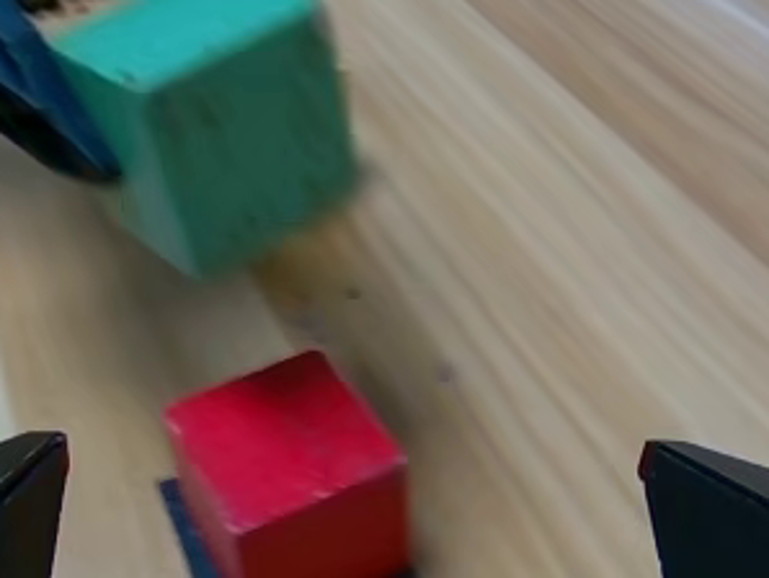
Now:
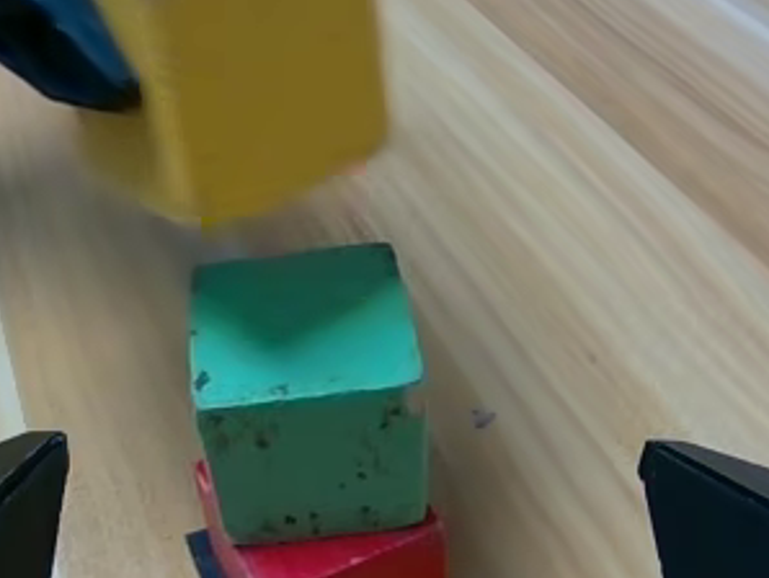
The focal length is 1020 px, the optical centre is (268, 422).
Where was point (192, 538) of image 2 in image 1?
[164, 485]
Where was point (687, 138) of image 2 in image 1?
[650, 104]
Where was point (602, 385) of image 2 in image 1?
[562, 339]
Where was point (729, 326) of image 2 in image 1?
[685, 283]
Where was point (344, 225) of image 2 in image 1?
hidden
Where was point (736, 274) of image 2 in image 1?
[694, 234]
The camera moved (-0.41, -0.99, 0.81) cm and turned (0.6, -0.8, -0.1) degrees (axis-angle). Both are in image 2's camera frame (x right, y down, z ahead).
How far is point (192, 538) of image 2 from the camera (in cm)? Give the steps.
Same point in image 1: (164, 485)
Lens distortion: small
Corrected for the turn = (164, 485) rotated by (-0.6, 0.8, 0.1) degrees = (178, 495)
Parallax in y = 495 − 538 = -43 px
Pixels from centre = 495 − 422 = 73 px
Depth = (focal length × move down − pixels from centre × move ahead) / parallax = (1020 × (-0.99) − 73 × 0.81) / (-43) = (-1009.8 − 59.13) / (-43) = -1068.93 / (-43) = 24.9 cm
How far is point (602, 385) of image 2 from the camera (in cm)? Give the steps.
Same point in image 1: (562, 339)
Lens distortion: small
Corrected for the turn = (562, 339) rotated by (-0.6, 0.8, 0.1) degrees = (577, 350)
Parallax in y = 350 − 385 = -35 px
Pixels from centre = 350 − 422 = -72 px
Depth = (focal length × move down − pixels from centre × move ahead) / parallax = (1020 × (-0.99) − (-72) × 0.81) / (-35) = (-1009.8 − (-58.32)) / (-35) = -951.48 / (-35) = 27.2 cm
